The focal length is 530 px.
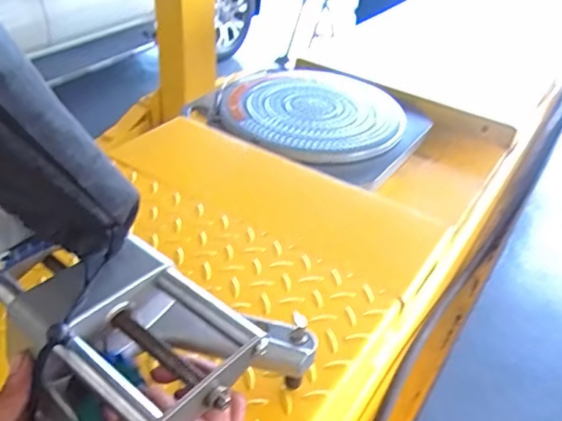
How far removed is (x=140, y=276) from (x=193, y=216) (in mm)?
285

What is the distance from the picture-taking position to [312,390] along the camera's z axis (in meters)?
0.498

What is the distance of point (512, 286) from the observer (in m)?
2.319

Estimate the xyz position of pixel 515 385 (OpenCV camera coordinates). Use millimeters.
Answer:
(831, 620, 1878)

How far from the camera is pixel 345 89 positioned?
1102 millimetres

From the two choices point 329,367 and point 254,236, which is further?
point 254,236

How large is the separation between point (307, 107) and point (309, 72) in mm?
159

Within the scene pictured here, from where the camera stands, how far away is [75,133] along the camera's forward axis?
31.6 centimetres

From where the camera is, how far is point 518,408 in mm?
1789

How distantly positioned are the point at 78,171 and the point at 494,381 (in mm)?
1866

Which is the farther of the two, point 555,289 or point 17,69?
point 555,289

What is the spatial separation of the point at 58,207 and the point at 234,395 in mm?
192

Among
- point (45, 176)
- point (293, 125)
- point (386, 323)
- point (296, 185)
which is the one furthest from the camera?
point (293, 125)

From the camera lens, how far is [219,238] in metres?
0.659

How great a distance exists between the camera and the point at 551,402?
1843 mm

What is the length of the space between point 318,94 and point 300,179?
31.3 centimetres

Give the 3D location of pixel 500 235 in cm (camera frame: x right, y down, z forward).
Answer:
(42.1, 4.7, 101.7)

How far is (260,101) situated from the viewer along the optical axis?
1005 mm

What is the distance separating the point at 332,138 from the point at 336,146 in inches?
0.87

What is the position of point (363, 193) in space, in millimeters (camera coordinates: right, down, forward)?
(124, -26, 796)

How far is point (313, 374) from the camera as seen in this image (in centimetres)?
50.7

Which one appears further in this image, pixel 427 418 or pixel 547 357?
pixel 547 357

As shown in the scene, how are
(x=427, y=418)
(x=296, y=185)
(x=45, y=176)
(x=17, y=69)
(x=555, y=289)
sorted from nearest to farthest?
(x=17, y=69) < (x=45, y=176) < (x=296, y=185) < (x=427, y=418) < (x=555, y=289)
